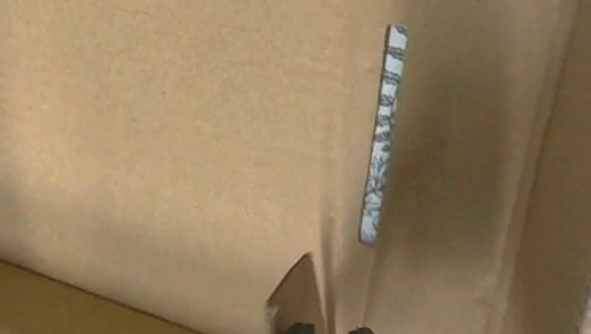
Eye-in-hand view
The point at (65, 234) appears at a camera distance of 8 in.
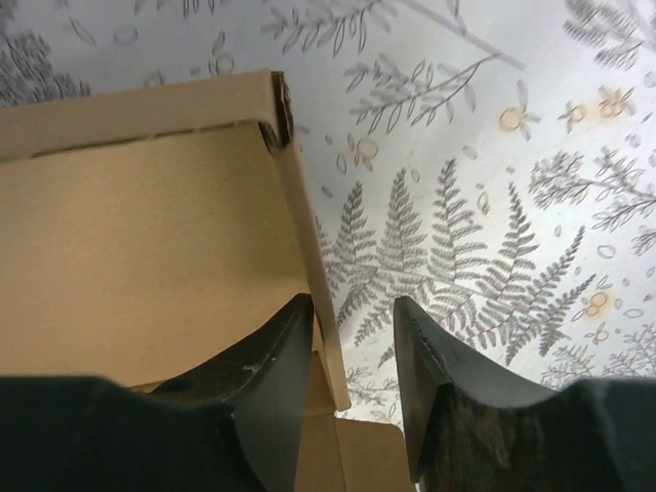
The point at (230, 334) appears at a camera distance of 7 in.
